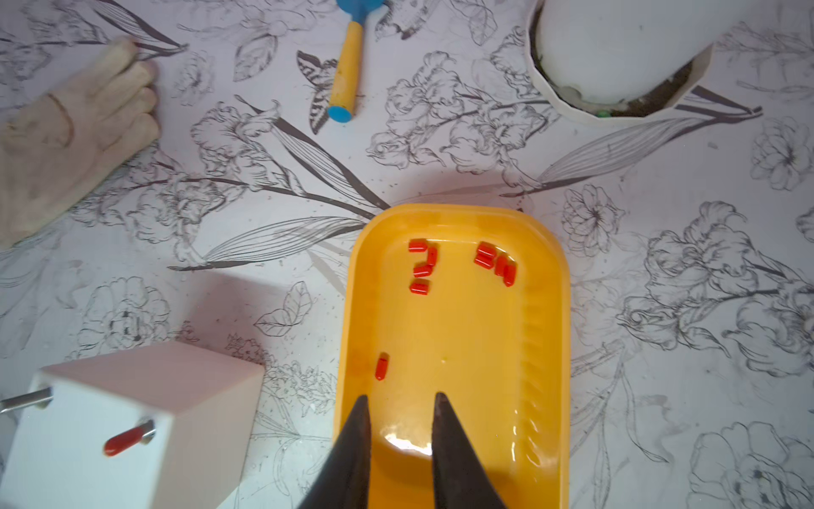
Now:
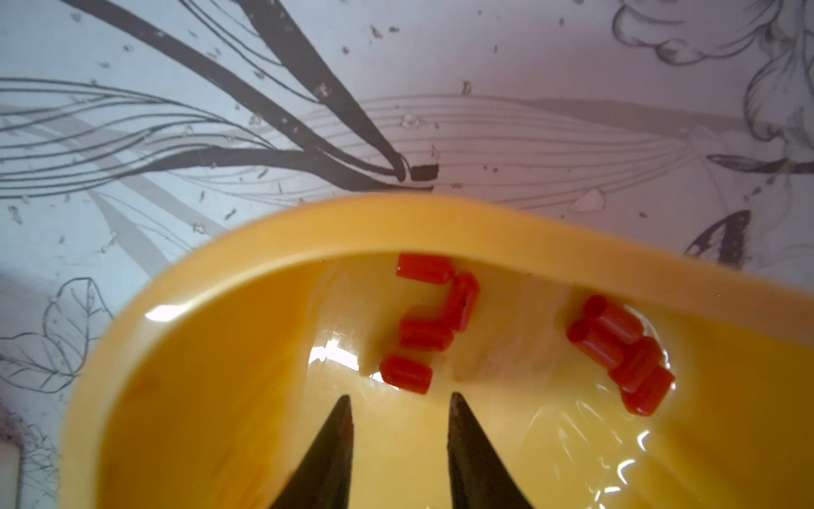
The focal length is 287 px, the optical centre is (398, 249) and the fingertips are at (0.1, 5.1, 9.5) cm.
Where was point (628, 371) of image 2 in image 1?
[499, 269]
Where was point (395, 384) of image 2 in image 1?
[416, 293]
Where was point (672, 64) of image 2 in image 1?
[476, 174]
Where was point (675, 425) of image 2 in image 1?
[524, 286]
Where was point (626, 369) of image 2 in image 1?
[497, 269]
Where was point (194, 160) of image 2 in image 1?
[340, 232]
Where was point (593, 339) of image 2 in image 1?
[480, 259]
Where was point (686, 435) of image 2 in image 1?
[528, 289]
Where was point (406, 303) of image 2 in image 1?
[413, 262]
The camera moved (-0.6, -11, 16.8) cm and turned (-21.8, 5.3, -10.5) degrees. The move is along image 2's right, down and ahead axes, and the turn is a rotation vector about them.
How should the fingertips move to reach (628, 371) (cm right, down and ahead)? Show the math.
Match in image 1: (499, 269)
Lens distortion: small
With the camera's turn undone = (499, 269) rotated by (21.8, -5.3, 10.5) degrees = (478, 175)
Parallax in y = 175 - 371 = -196 px
Pixels from centre = 175 - 249 = -74 px
Depth = (focal length * move down - pixels from centre * move ahead) / parallax = (287 * (-11) - (-74) * 16.8) / (-196) = (-3157 - (-1243.2)) / (-196) = -1913.8 / (-196) = 9.8 cm
Right of the camera: about 7.9 cm
Down from the camera: about 3.9 cm
Offset = (right, down, depth) - fingertips = (7.9, 3.9, 9.8) - (0.1, 5.1, 9.5) = (7.8, -1.2, 0.3) cm
Between the fingers? no
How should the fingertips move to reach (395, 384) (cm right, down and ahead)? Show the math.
Match in image 1: (416, 293)
Lens distortion: small
With the camera's turn undone = (416, 293) rotated by (21.8, -5.3, 10.5) degrees = (391, 183)
Parallax in y = 183 - 384 = -201 px
Pixels from centre = 183 - 249 = -66 px
Depth = (focal length * move down - pixels from centre * move ahead) / parallax = (287 * (-11) - (-66) * 16.8) / (-201) = (-3157 - (-1108.8)) / (-201) = -2048.2 / (-201) = 10.2 cm
Right of the camera: about -0.1 cm
Down from the camera: about 4.5 cm
Offset = (right, down, depth) - fingertips = (-0.1, 4.5, 10.2) - (0.1, 5.1, 9.5) = (-0.2, -0.6, 0.7) cm
Between the fingers? maybe
